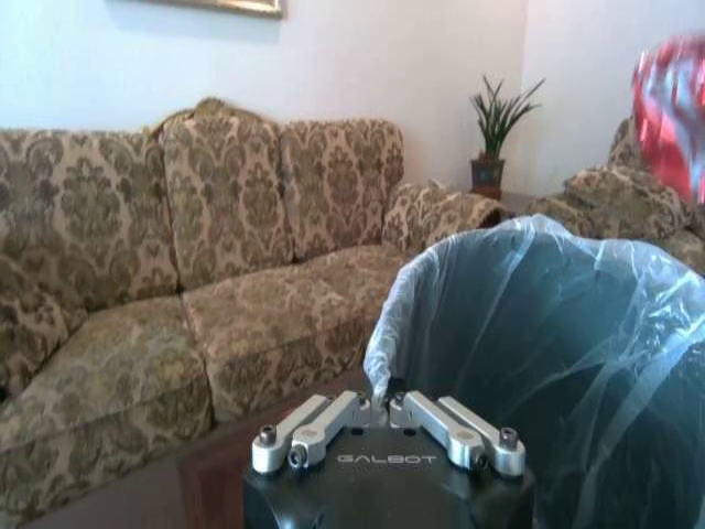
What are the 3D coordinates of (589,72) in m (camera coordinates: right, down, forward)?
(1.758, -1.089, 2.669)

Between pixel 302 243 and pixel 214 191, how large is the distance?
448 mm

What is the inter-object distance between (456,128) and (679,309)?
8.857 feet

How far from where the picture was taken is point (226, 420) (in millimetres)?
1124

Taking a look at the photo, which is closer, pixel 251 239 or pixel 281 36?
pixel 251 239

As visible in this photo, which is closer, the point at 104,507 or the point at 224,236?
the point at 104,507

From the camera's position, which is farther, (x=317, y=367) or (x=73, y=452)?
(x=317, y=367)

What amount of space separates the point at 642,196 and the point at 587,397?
5.220 ft

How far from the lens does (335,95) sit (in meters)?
2.164

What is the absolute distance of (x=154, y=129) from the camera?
155.8 centimetres

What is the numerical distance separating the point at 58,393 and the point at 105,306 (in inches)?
19.30

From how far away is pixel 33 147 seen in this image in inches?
50.32

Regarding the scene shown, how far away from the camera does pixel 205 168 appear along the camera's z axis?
1.581 meters

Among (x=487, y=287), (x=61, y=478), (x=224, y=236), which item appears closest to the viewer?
(x=487, y=287)

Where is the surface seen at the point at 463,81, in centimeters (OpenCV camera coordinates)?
(81.0, -104.4, 269.3)

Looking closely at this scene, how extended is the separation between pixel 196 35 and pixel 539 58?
265.8cm

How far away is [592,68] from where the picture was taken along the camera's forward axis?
265.8 centimetres

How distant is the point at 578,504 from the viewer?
0.898 feet

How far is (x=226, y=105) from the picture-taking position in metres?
1.797

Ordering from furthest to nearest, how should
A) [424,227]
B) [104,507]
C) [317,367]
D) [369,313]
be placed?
[424,227] → [369,313] → [317,367] → [104,507]

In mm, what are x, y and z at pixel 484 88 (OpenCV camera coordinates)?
(1019, -1054, 2834)

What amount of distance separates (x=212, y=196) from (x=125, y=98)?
0.530 meters

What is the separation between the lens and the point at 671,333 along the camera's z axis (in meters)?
0.223
